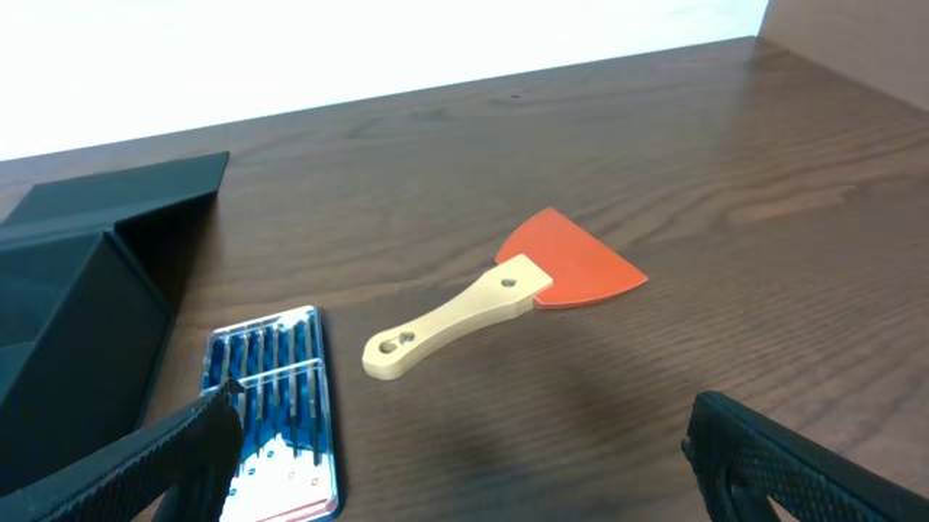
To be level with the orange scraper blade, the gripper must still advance 8.2 inches.
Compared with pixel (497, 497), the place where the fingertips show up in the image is higher.
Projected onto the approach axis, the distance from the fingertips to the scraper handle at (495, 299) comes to 7.6 inches.
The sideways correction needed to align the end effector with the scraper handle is 0.8 inches to the right.
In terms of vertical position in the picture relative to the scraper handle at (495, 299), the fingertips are further down.
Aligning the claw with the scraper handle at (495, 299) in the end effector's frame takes 0.8 inches to the right and 3.1 inches down.
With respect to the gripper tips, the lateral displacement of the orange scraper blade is 3.4 inches to the right.
